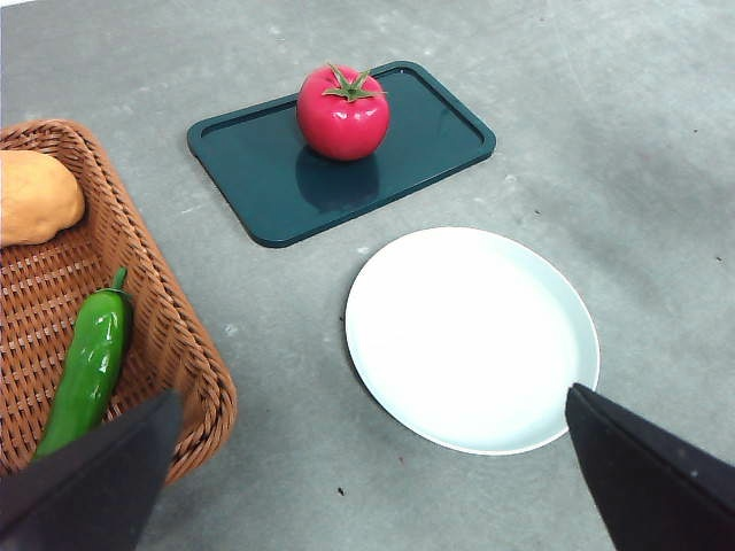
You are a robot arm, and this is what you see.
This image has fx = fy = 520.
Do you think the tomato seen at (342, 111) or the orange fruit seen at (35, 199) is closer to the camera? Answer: the orange fruit
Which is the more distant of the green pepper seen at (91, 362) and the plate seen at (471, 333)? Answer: the plate
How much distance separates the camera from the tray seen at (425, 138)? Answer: 518 mm
